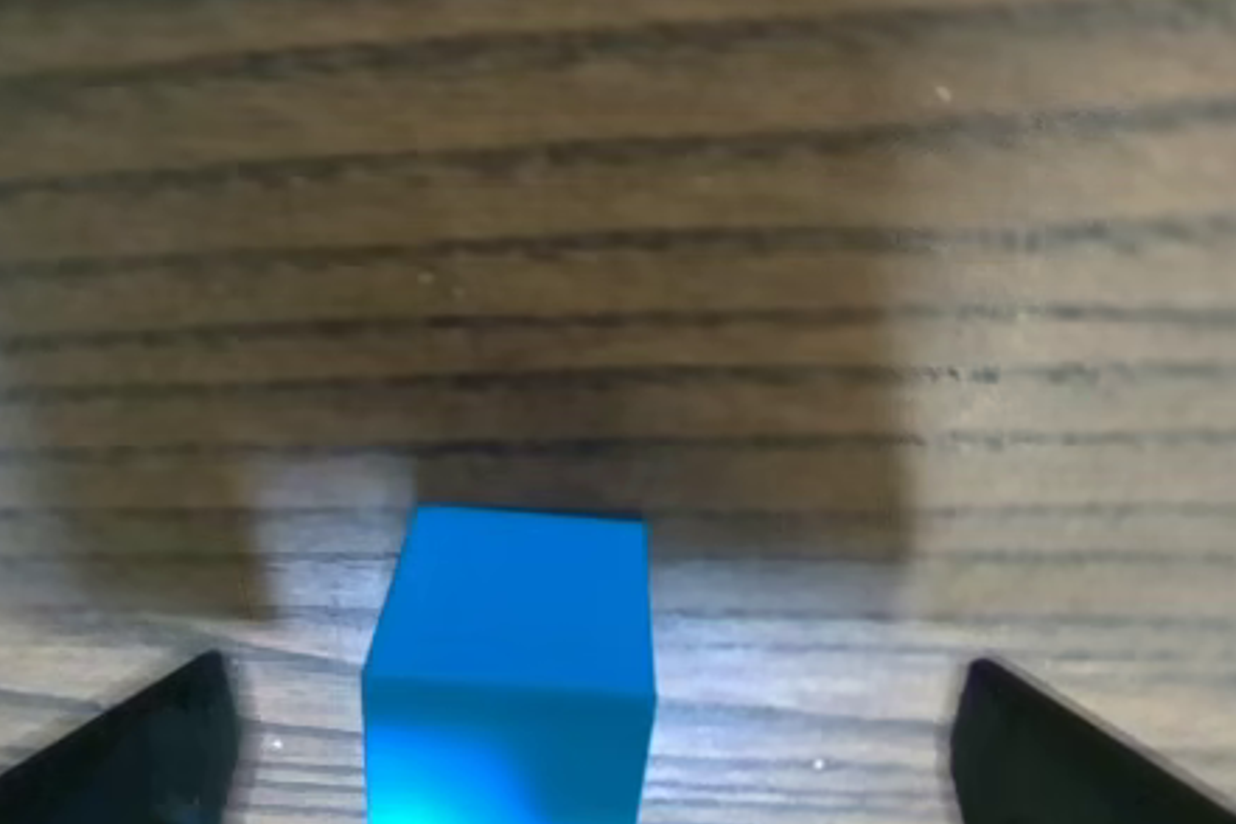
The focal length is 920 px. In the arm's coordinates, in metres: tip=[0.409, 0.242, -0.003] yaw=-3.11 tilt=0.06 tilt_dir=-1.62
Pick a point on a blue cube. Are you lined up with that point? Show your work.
Blue cube: at (514, 688)
Where the gripper would land: (595, 703)
Gap right in the image ≈ -0.008 m
Gap up in the image ≈ 0.013 m
Image right, in the arm's axes = (cos(yaw), sin(yaw)) = (cos(-3.11), sin(-3.11)) = (-1.000, -0.032)
Image up, in the arm's axes = (-sin(yaw), cos(yaw)) = (0.032, -1.000)
Move = gap right × image right + gap up × image up = -0.008 × (-1.000, -0.032) + 0.013 × (0.032, -1.000) = (0.008, -0.013) m
Target = tip + move = (0.409, 0.242) + (0.008, -0.013) = (0.417, 0.229) m
Distance to move = √(0.008² + (-0.013)²) = 0.015 m
Lined up (within 0.02 m)? 0.015 < 0.02, so yes
